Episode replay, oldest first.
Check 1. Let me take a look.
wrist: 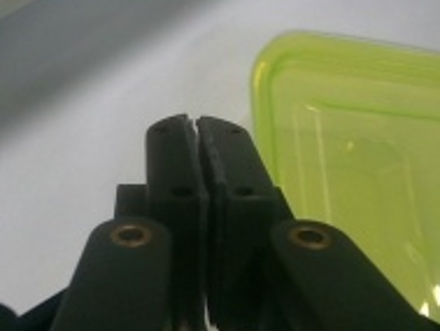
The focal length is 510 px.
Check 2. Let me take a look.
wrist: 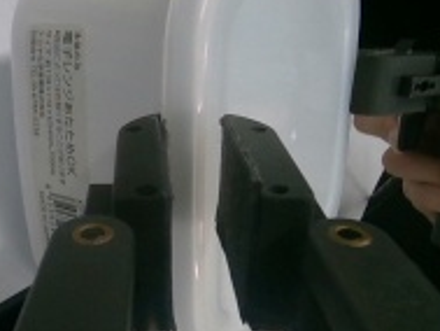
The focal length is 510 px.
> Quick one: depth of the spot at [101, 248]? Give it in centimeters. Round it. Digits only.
7
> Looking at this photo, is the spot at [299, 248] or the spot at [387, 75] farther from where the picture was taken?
spot at [387, 75]
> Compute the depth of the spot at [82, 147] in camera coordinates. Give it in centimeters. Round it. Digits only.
14
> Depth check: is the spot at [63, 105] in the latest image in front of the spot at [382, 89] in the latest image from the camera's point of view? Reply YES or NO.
YES
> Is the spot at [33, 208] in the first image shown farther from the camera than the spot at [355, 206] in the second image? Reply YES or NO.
NO
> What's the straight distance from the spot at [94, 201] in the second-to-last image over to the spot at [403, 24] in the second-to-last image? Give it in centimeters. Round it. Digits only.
19
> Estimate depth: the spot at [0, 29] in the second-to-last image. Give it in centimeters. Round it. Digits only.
20
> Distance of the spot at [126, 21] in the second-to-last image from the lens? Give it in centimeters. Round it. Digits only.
22
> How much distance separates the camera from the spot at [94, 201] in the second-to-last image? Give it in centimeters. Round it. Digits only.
19
